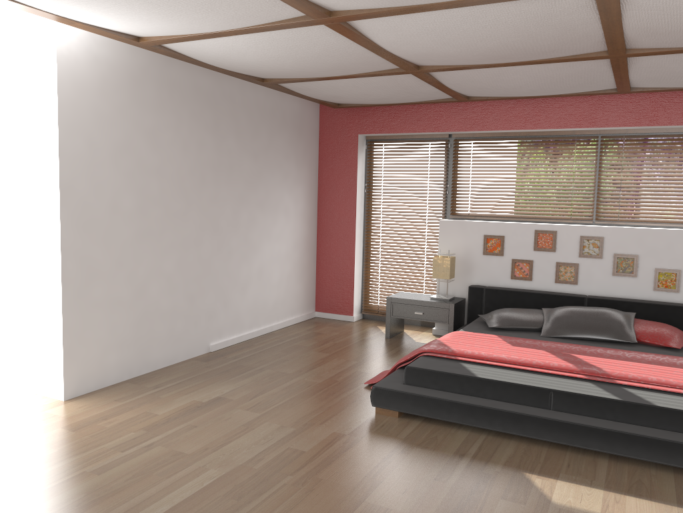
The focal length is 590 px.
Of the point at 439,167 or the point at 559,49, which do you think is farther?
the point at 439,167

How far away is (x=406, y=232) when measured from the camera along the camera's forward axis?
655 cm

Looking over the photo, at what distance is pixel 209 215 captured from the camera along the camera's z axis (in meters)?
5.15

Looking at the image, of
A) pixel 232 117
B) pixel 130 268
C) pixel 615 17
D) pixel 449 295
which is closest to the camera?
pixel 615 17

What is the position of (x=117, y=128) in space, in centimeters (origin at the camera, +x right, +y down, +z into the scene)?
(-159, -91, 420)

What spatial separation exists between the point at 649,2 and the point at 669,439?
2200mm

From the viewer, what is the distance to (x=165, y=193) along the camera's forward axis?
467 centimetres

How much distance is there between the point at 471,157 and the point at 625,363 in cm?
296

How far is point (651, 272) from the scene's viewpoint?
5.24 m

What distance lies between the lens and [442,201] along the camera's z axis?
6.33 metres

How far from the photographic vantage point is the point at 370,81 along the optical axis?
4.86m

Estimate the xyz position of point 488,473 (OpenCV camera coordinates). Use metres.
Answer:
(0.76, 1.12, 3.06)

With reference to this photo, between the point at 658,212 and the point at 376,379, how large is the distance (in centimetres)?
313

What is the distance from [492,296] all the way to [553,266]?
0.64 meters

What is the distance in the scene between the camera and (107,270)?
13.8ft

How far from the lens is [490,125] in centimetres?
588

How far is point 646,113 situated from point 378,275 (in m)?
3.11

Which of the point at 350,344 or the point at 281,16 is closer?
the point at 281,16

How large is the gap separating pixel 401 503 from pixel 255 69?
3157 millimetres

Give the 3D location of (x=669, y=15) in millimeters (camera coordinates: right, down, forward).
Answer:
(1636, -1201, 2946)

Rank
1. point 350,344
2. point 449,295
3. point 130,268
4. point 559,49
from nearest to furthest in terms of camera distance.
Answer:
point 559,49
point 130,268
point 350,344
point 449,295

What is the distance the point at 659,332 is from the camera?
182 inches

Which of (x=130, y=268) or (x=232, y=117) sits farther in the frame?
(x=232, y=117)
